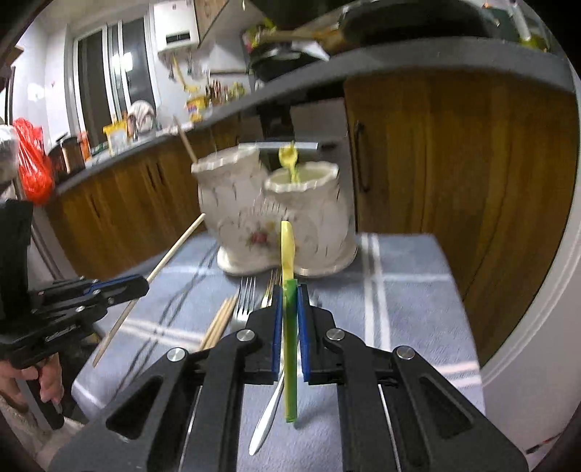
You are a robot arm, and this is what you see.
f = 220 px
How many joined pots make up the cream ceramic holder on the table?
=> There are two joined pots.
Depth of the spot at pixel <415, 313> from the viewer? Measure in cm. Roughly is fine.
=> about 19 centimeters
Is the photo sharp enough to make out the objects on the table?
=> Yes, the objects on the table are clear and easy to make out.
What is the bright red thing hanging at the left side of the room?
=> It looks like a red plastic bag.
